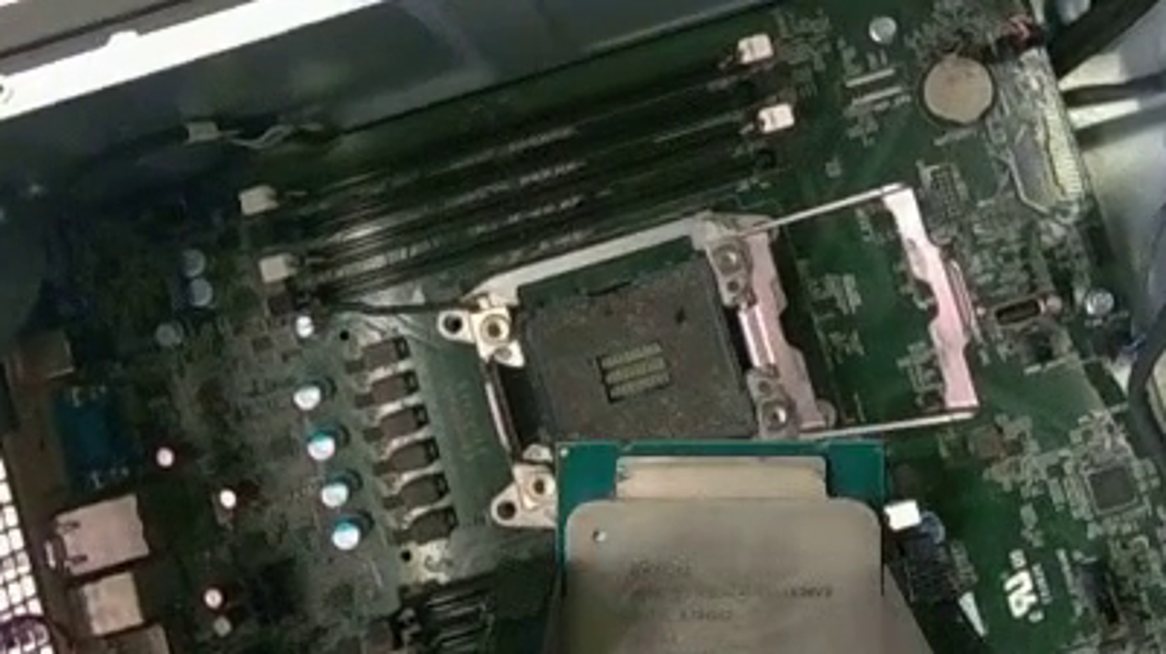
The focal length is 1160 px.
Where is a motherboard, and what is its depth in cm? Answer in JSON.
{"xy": [798, 219], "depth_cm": 33.7}
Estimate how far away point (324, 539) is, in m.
0.333
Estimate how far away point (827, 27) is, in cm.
34.2
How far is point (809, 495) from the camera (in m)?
0.162
